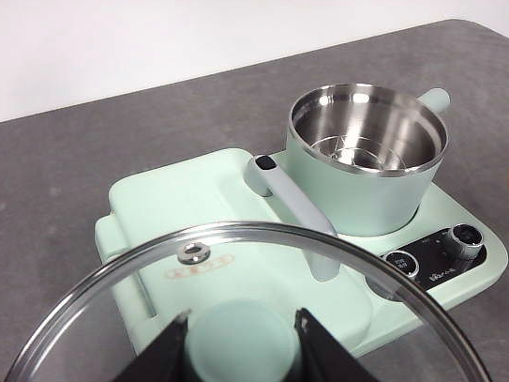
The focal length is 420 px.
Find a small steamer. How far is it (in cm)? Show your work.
Position in the image: (362, 175)
Edge pixels: (286, 145), (434, 174)
Size in the image = √((434 − 286)² + (174 − 145)²) = 151 px
Physical size ≈ 14.2 cm
Distance from the camera = focal length × physical size / size in the image = 420 × 14.2 / 151 = 39.5 cm
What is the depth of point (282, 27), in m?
0.791
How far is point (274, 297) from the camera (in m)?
0.342
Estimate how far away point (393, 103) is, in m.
0.475
